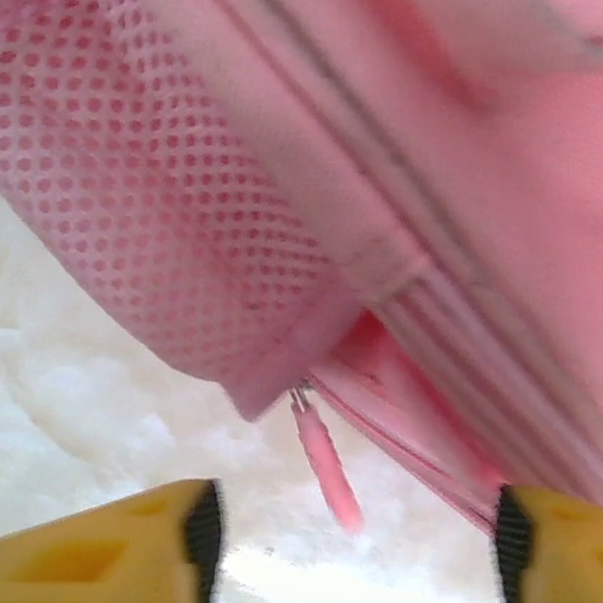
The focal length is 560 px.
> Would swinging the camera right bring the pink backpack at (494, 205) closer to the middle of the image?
Yes.
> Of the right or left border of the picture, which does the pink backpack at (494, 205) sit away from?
Left.
